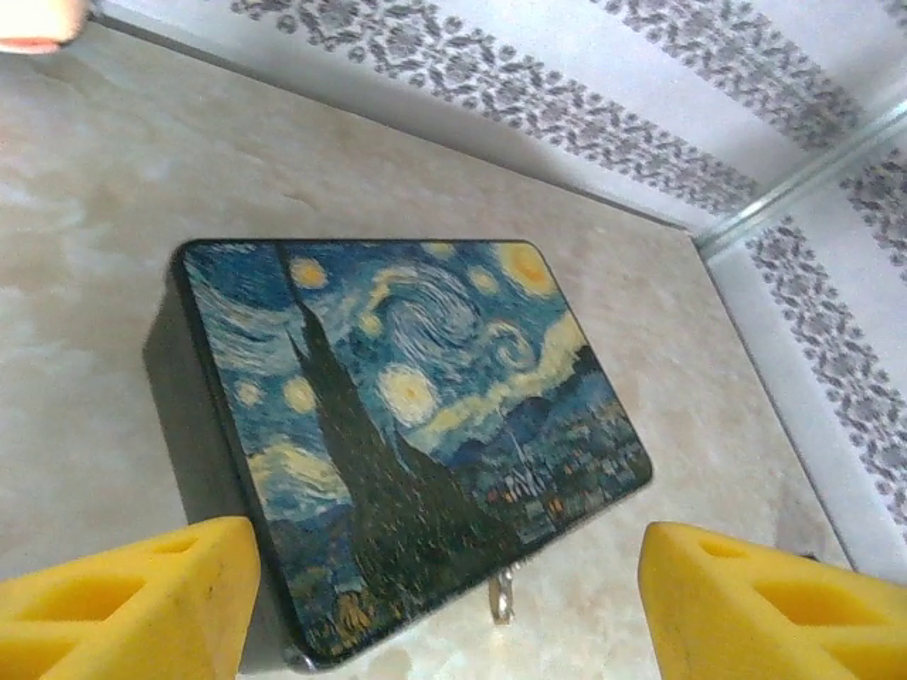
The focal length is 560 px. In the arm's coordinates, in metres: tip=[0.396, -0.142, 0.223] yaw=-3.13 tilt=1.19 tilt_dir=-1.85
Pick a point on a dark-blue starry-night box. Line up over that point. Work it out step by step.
Dark-blue starry-night box: pixel (401, 404)
Spot straight below the gripper: (162, 667)
Error right in the image ≈ 0.056 m
Error up in the image ≈ 0.103 m
Image right, in the arm's axes = (cos(yaw), sin(yaw)) = (cos(-3.13), sin(-3.13)) = (-1.000, -0.012)
Image up, in the arm's axes = (-sin(yaw), cos(yaw)) = (0.012, -1.000)
Move = error right × image right + error up × image up = 0.056 × (-1.000, -0.012) + 0.103 × (0.012, -1.000) = (-0.055, -0.104) m
Target = tip + move = (0.396, -0.142) + (-0.055, -0.104) = (0.341, -0.246) m
Length of the move = √((-0.055)² + (-0.104)²) = 0.118 m
Lined up to begin with (within 0.02 m)? 0.118 ≥ 0.02, so no
